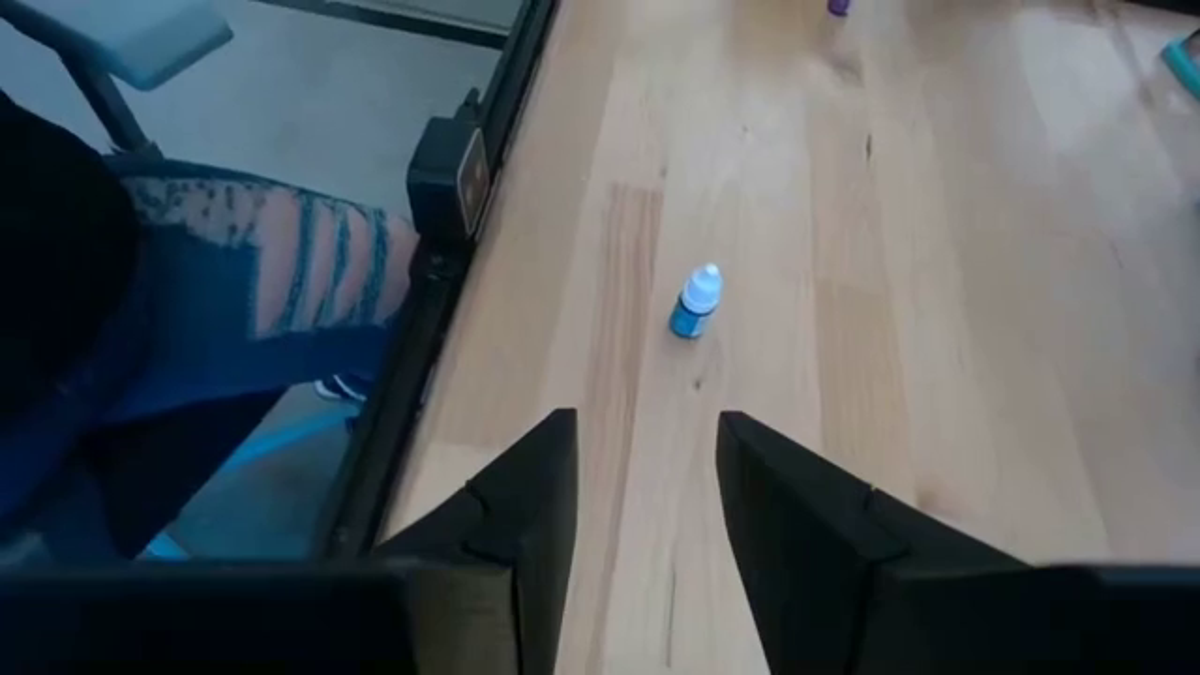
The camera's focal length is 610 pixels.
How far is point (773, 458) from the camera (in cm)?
8.4
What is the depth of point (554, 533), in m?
0.08
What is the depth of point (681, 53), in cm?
44.9
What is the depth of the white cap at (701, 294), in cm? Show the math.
Physical span ≈ 2.5 cm
Endpoints: (693, 312), (715, 267)
Span in the image = √((715 − 693)² + (312 − 267)²) = 50 px
Distance from the camera = focal length × physical span / span in the image = 610 × 2.5 / 50 = 30.5 cm
